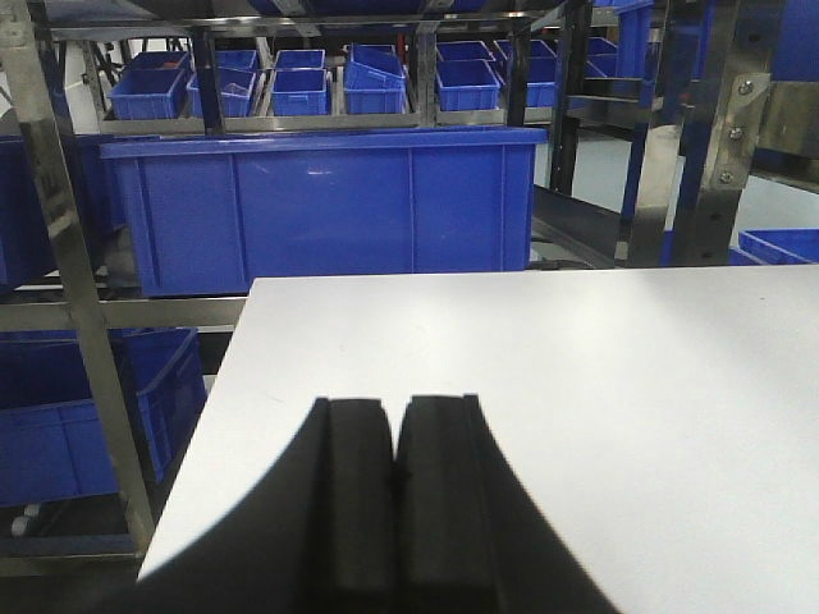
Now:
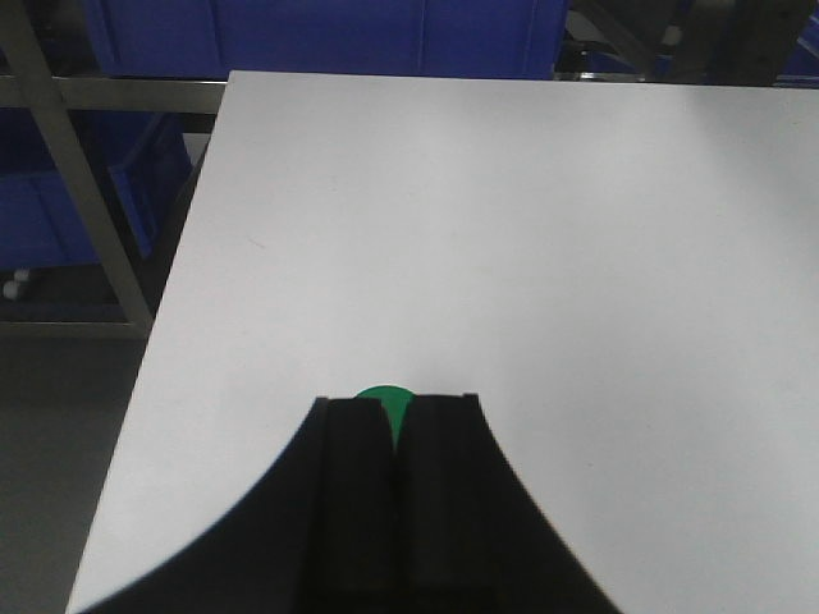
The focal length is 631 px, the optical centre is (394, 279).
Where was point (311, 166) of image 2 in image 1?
[322, 341]
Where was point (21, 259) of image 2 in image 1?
[35, 492]
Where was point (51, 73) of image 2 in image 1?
[99, 298]
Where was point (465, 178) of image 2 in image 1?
[456, 343]
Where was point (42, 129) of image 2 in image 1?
[83, 349]
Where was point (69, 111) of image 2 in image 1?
[109, 331]
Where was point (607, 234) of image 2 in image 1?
[585, 378]
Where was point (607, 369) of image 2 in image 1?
[599, 484]
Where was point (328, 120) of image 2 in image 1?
[336, 308]
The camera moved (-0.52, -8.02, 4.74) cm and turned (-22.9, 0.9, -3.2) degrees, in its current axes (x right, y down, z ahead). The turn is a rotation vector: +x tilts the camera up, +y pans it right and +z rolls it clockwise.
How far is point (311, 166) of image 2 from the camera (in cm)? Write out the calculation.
Match in image 1: (322, 341)
Lens distortion: small
Without the rotation = (322, 341) rotated by (22.9, -0.9, 3.2) degrees = (312, 78)
Disparity in y = 78 - 166 = -88 px
Pixels from centre = 78 - 279 = -201 px
Depth = (focal length · move down - pixels from centre · move ahead) / disparity = (631 · (-8.02) - (-201) · 4.74) / (-88) = (-5060.62 - (-952.74)) / (-88) = -4107.88 / (-88) = 46.7 cm
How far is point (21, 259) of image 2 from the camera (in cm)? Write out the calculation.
Match in image 1: (35, 492)
Lens distortion: small
Without the rotation = (35, 492) rotated by (22.9, -0.9, 3.2) degrees = (34, 213)
Disparity in y = 213 - 259 = -46 px
Pixels from centre = 213 - 279 = -66 px
Depth = (focal length · move down - pixels from centre · move ahead) / disparity = (631 · (-8.02) - (-66) · 4.74) / (-46) = (-5060.62 - (-312.84)) / (-46) = -4747.78 / (-46) = 103.2 cm
